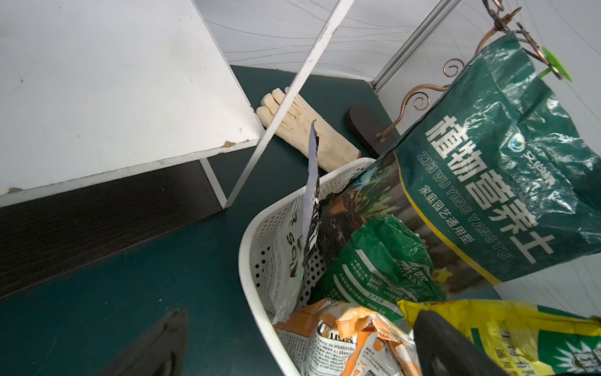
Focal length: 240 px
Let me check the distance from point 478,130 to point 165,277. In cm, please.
37.8 cm
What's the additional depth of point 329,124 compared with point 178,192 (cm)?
24.2 cm
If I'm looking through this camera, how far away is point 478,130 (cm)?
23.9 cm
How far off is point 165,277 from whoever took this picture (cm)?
29.2 cm
